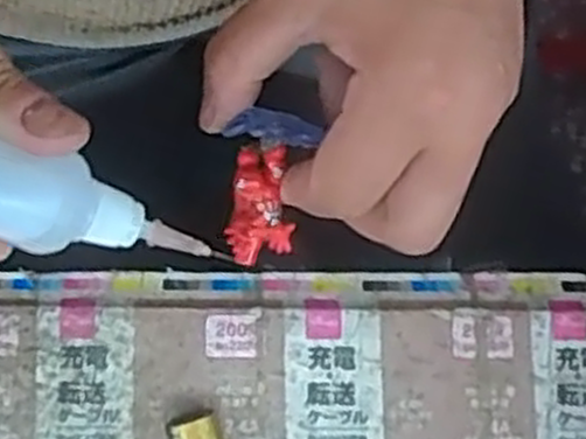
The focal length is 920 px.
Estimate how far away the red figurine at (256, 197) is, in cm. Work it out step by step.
Edges: (239, 149), (254, 265)
Real size ≈ 3.9 cm
Size in pixels = √((254 - 239)² + (265 - 149)²) = 117 px
Depth = focal length · real size / size in pixels = 920 · 3.9 / 117 = 30.7 cm
